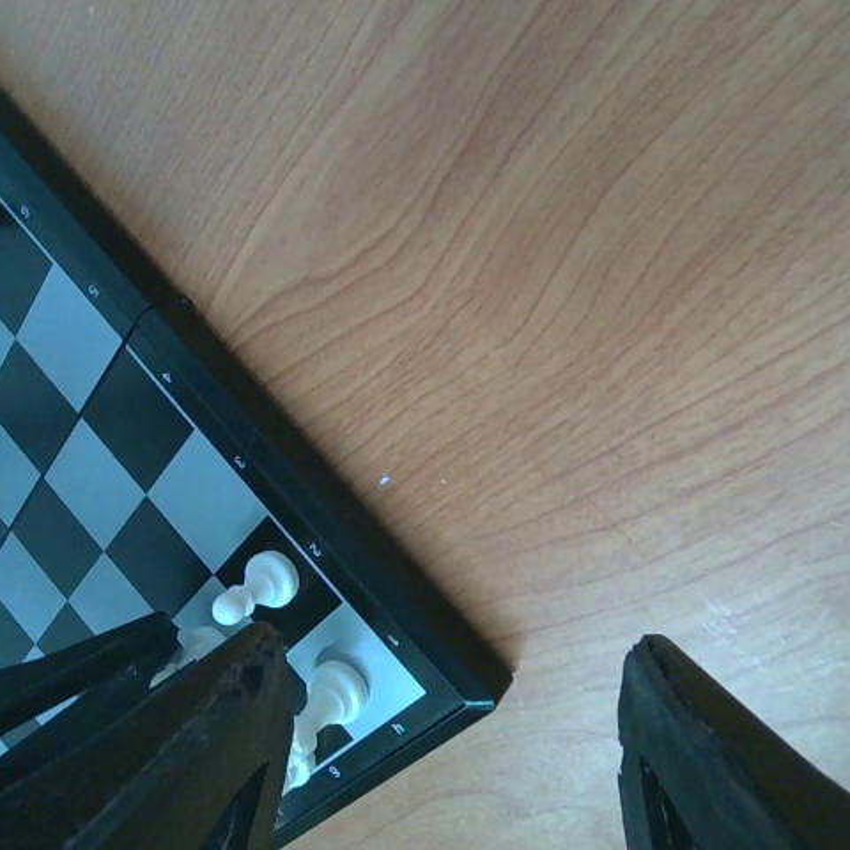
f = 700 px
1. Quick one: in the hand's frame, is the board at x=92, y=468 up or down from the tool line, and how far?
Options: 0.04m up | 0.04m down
0.04m down
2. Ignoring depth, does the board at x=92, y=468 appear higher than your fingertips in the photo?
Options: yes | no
yes
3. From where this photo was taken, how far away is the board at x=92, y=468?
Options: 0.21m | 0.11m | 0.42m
0.21m
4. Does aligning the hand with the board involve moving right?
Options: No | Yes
No
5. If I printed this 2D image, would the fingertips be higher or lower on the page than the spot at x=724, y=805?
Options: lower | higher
higher
